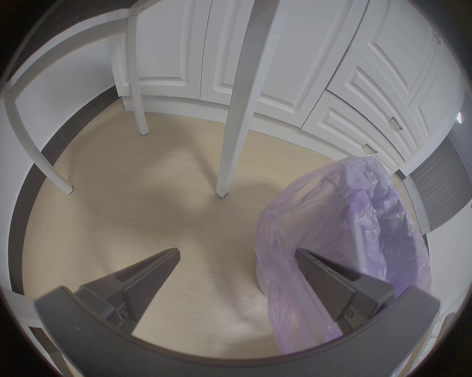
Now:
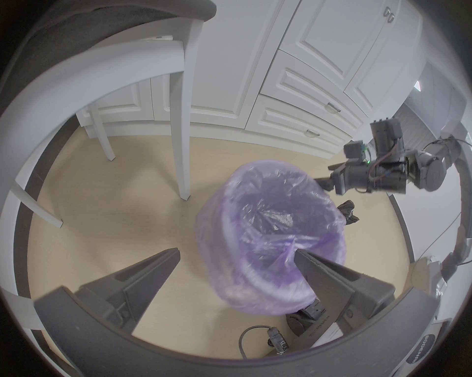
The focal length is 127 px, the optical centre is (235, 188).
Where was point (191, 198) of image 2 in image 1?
[228, 196]
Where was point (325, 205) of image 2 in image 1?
[410, 241]
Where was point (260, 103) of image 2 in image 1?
[324, 101]
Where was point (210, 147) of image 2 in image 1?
[258, 142]
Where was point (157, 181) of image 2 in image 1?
[190, 167]
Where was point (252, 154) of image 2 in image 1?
[304, 159]
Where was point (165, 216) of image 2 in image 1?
[191, 212]
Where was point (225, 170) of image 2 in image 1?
[274, 171]
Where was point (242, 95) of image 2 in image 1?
[306, 88]
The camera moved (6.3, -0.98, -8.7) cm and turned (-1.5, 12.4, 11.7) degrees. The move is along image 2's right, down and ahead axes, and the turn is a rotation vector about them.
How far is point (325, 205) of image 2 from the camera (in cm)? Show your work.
Same point in image 1: (410, 241)
Lens distortion: too large to triangulate
Estimated depth ≈ 21.3 cm
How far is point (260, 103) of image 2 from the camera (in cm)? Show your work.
Same point in image 1: (324, 101)
Lens distortion: too large to triangulate
Estimated depth ≈ 46.0 cm
